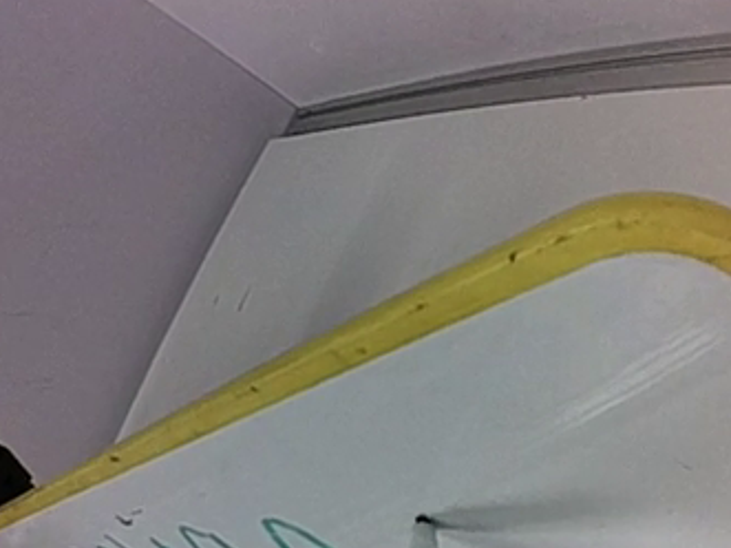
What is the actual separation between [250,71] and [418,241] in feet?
1.431

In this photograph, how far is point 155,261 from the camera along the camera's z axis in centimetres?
82.9

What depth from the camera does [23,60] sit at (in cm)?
73.7

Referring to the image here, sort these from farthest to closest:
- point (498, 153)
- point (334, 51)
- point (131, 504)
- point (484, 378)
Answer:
point (334, 51) > point (498, 153) > point (131, 504) > point (484, 378)

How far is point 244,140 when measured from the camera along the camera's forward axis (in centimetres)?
87.7

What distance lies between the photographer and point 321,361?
0.401ft

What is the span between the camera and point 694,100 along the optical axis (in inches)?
15.64

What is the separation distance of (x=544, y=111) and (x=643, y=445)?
0.422m

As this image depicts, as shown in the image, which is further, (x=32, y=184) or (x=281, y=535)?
(x=32, y=184)

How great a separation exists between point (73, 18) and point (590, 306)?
803 mm

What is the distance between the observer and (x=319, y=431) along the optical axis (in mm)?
135

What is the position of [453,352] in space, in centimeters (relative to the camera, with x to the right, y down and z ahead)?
(1.3, 1.1, 11.0)

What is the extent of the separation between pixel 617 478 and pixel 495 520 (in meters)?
0.028

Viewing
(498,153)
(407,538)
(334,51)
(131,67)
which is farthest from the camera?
(131,67)

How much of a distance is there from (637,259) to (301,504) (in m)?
0.094

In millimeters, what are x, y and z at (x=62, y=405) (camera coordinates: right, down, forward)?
(-332, 136, 781)

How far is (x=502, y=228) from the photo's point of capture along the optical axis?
47.0 cm

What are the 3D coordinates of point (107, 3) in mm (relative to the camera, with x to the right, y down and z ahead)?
(-286, -302, 779)

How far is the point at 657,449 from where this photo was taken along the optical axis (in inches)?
4.29

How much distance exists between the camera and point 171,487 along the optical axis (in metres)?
0.169

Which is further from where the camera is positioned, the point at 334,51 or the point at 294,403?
the point at 334,51

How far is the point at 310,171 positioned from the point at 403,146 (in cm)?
15.2

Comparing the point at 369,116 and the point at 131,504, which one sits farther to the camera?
the point at 369,116
